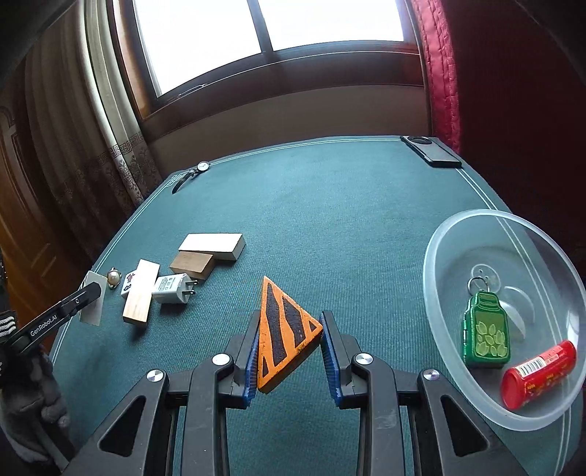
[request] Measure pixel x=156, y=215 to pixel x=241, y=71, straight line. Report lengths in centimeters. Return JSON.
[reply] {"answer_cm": 58.7}
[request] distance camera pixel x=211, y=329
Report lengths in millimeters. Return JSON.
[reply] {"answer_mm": 196}
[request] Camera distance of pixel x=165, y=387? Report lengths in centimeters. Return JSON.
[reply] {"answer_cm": 5.9}
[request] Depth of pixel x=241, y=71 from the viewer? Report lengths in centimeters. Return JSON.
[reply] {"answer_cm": 56.9}
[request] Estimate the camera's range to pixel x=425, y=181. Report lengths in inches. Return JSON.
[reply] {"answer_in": 11.6}
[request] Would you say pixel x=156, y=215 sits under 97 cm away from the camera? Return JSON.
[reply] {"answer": true}
